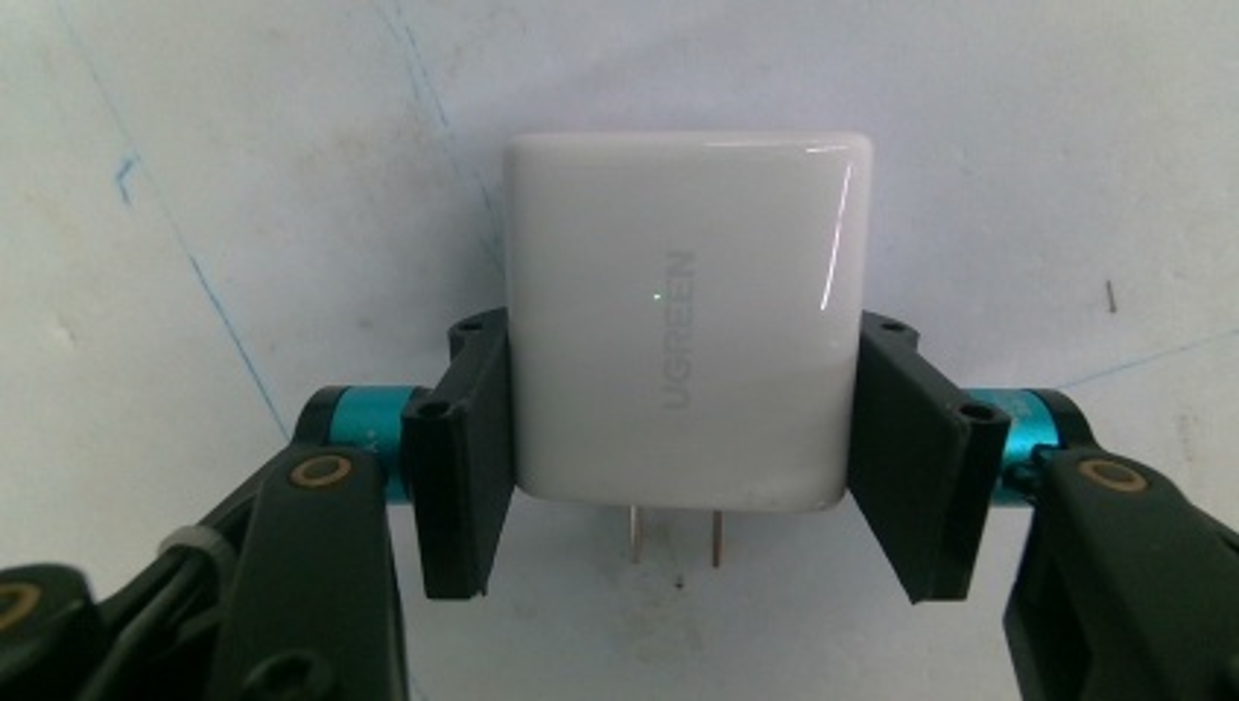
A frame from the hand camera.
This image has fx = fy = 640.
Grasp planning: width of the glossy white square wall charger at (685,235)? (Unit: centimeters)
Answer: 4.0
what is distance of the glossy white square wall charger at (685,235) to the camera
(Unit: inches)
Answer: 2.7
